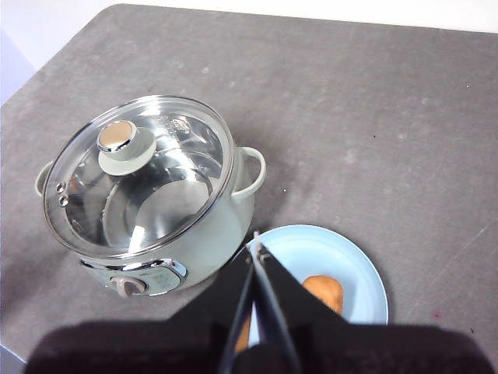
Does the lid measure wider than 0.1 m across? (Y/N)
Y
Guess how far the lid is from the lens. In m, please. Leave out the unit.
0.395
